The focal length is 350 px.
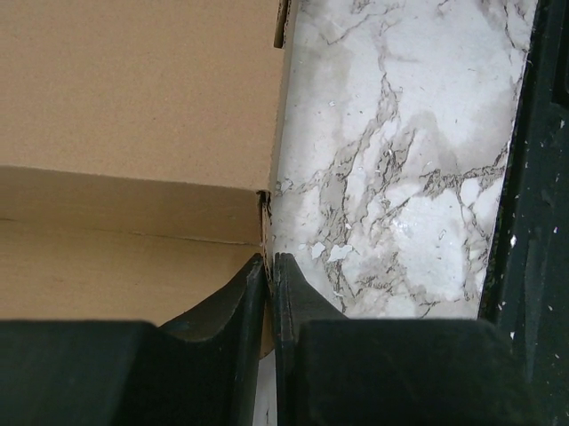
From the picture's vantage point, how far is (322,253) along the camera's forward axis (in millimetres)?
173

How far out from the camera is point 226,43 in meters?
0.133

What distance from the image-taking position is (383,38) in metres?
0.221

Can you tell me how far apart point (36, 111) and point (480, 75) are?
0.234 m

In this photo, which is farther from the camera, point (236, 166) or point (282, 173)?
point (282, 173)

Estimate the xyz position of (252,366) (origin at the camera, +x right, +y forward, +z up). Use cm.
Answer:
(-1.0, 9.7, -4.2)

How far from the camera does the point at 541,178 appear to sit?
0.194 metres

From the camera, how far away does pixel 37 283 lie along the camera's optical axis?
15.8 centimetres

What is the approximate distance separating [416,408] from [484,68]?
245 millimetres

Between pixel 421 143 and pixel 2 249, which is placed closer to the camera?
pixel 2 249

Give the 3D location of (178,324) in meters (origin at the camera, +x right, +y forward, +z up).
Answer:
(-0.023, 0.074, -0.023)

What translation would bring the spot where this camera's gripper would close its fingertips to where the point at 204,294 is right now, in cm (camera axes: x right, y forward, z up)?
(-3.0, 0.9, -1.6)

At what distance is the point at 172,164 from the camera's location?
0.117 m

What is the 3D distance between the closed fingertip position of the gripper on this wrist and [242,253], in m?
0.021

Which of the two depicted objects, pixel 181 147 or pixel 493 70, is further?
pixel 493 70

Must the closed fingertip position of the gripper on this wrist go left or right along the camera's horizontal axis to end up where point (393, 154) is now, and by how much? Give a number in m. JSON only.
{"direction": "right", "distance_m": 0.066}

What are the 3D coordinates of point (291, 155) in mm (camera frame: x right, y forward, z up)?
(2, 190, 34)

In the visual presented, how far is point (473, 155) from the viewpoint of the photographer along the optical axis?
19.6 cm

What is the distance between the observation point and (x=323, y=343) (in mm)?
32

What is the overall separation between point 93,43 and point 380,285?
159mm

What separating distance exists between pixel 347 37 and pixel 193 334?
212 millimetres

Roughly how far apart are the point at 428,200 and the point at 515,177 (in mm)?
55

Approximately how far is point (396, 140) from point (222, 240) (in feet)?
0.365

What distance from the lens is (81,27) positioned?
13.3 centimetres

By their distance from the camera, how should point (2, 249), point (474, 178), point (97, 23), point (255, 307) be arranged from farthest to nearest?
point (474, 178) > point (2, 249) > point (97, 23) > point (255, 307)

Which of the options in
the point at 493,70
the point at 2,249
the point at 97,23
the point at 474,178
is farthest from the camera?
the point at 493,70

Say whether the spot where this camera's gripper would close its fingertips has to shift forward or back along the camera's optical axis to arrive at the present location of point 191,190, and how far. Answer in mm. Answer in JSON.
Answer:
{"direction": "back", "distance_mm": 30}
